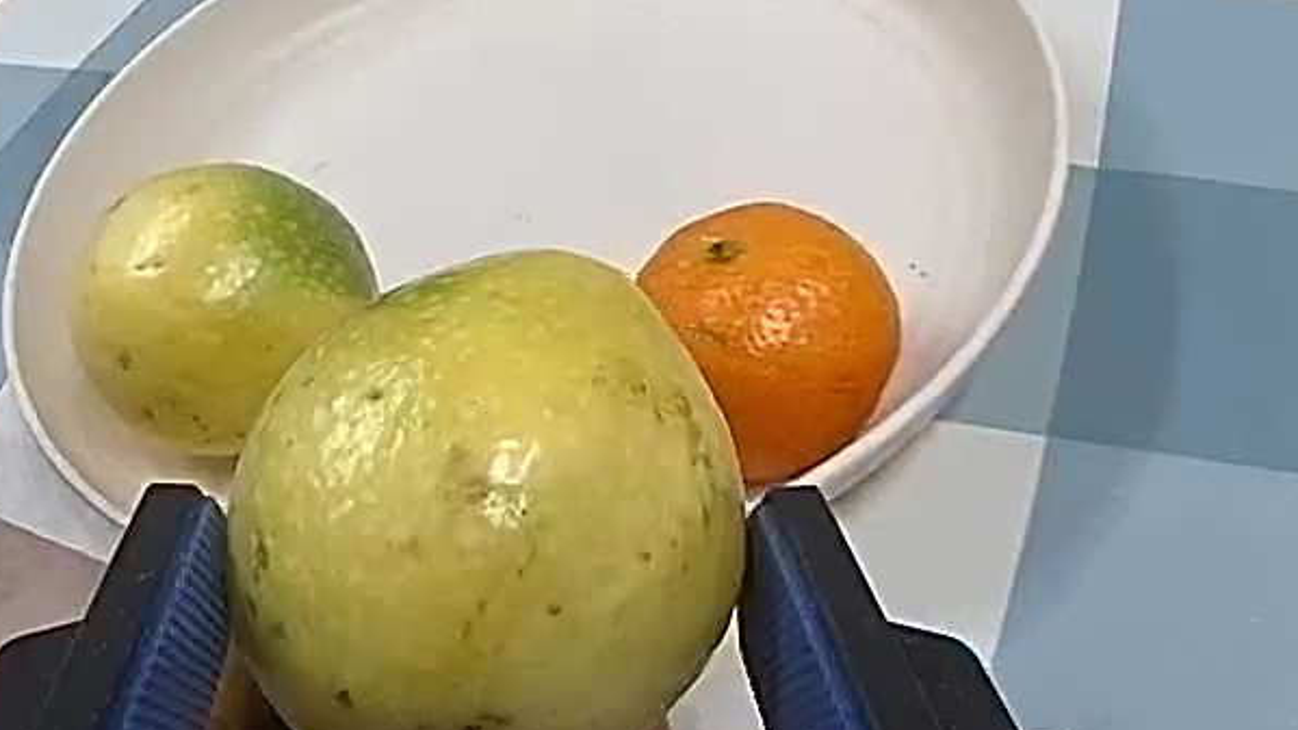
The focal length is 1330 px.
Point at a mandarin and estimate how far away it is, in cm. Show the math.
Location: (770, 336)
Endpoints: (724, 210), (853, 443)
Span in the image = √((853 - 724)² + (443 - 210)²) = 266 px
Physical span ≈ 4.2 cm
Depth = focal length × physical span / span in the image = 1330 × 4.2 / 266 = 21.0 cm
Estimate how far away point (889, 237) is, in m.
0.249
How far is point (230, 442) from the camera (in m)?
0.225
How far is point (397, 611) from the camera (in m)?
0.111
